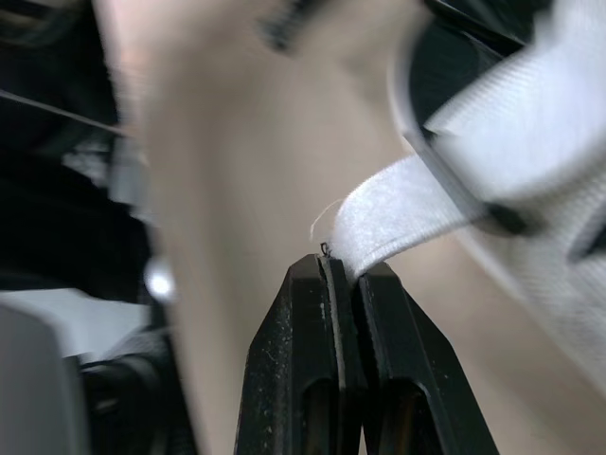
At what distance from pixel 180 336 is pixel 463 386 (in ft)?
0.541

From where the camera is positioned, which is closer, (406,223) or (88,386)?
(406,223)

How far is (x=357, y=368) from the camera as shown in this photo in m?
0.060

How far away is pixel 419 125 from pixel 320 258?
68mm

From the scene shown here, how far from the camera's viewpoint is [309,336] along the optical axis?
0.062 meters

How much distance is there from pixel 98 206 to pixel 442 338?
3.229 feet

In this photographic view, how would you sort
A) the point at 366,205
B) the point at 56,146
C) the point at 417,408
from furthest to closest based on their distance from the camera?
the point at 56,146 → the point at 366,205 → the point at 417,408

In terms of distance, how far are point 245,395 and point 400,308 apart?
31 millimetres

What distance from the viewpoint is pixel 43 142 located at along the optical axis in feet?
2.810

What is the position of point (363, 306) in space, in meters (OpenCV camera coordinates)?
(0.011, 0.014, 0.067)

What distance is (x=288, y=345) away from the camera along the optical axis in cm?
6.1

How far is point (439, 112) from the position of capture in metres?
0.109

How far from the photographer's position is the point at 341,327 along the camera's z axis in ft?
0.211

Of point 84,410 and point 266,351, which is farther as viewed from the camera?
point 84,410

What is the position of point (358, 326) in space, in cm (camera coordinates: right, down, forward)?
(1.0, 1.7, 6.7)

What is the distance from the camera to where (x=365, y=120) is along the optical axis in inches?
6.35

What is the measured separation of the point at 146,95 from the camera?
0.827ft

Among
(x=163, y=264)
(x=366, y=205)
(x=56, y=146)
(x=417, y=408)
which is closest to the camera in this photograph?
(x=417, y=408)

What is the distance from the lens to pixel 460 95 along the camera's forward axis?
10.4cm

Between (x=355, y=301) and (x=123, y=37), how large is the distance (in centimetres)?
30.4

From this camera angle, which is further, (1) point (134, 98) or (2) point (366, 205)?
(1) point (134, 98)

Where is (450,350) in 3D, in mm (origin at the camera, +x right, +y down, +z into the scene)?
(26, 21, 64)

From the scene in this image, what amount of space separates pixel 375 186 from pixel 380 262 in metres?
0.017
